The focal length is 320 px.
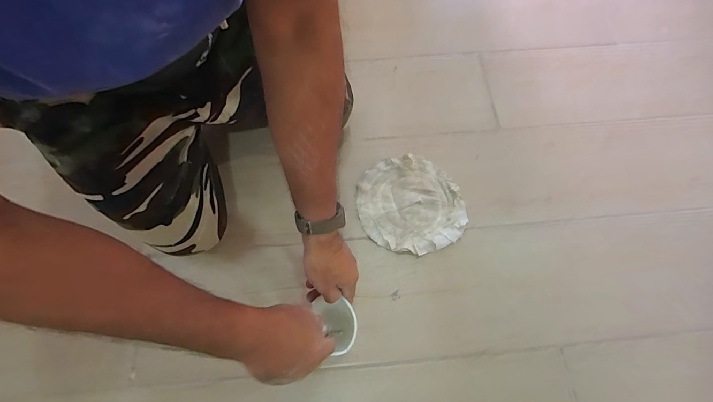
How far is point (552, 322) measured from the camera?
0.515 m

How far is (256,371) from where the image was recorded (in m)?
0.304

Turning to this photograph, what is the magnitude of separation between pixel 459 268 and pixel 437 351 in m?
0.137

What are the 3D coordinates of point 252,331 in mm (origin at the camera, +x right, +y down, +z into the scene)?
(-96, 120, 300)

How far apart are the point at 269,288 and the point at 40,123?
0.359 m

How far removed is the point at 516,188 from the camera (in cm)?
60.8

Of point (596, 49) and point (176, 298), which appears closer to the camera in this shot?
point (176, 298)

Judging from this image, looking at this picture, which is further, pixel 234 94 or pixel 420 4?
pixel 420 4

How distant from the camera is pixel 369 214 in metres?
0.572

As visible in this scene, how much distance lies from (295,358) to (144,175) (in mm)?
306

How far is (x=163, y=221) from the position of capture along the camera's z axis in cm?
44.0

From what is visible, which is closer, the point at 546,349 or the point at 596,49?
the point at 546,349

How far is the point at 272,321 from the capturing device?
31.2cm

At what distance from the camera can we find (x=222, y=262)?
549 millimetres

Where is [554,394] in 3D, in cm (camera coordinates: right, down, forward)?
(29.4, 28.6, 48.2)

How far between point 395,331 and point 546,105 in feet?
1.718

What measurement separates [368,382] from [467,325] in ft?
0.589

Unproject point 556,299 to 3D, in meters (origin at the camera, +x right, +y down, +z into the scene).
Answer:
(0.323, 0.158, 0.524)

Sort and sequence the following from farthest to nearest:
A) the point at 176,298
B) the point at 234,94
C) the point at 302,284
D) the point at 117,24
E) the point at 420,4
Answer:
the point at 420,4, the point at 302,284, the point at 234,94, the point at 176,298, the point at 117,24

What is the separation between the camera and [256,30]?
28.3 cm

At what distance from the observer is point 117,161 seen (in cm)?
39.6

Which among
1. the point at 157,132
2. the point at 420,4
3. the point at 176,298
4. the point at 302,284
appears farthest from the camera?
the point at 420,4

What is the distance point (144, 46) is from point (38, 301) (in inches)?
7.83
